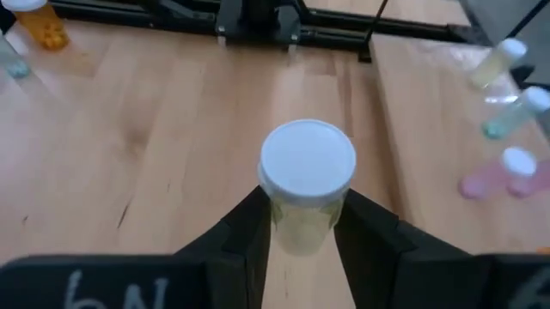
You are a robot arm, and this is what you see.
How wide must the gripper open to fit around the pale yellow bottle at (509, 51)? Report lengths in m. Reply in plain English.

Edge to edge, the pale yellow bottle at (509, 51) spans 0.030 m.

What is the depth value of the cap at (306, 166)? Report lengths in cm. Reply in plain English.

The range from the camera to the cap at (306, 166) is 7.4 cm.

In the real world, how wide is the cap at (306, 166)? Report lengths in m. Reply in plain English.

The cap at (306, 166) is approximately 0.025 m in width.

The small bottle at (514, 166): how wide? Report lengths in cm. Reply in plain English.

The real width of the small bottle at (514, 166) is roughly 2.6 cm.

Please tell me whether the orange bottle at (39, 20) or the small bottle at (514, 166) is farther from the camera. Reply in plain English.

Ranking the orange bottle at (39, 20) and the small bottle at (514, 166) by depth, the farther comes out as the orange bottle.

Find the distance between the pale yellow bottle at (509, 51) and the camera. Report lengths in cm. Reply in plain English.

The depth of the pale yellow bottle at (509, 51) is 31.4 cm.

